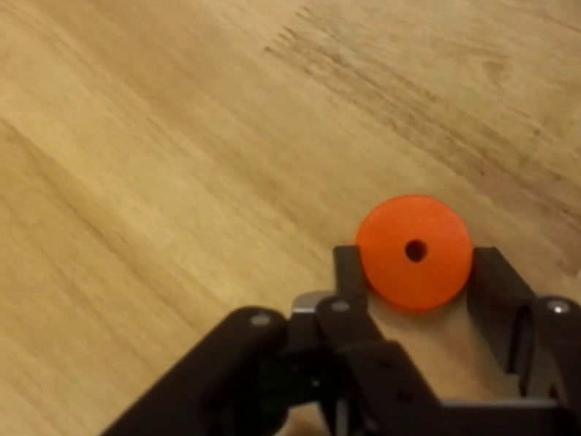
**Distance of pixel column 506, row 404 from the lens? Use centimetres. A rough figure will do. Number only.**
9

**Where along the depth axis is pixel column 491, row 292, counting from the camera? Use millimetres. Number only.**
143

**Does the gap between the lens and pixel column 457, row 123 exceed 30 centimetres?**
No

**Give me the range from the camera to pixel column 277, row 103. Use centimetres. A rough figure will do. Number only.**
19

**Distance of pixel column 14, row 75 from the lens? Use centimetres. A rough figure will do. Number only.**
21

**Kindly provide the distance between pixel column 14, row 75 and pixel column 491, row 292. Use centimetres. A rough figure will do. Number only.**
19

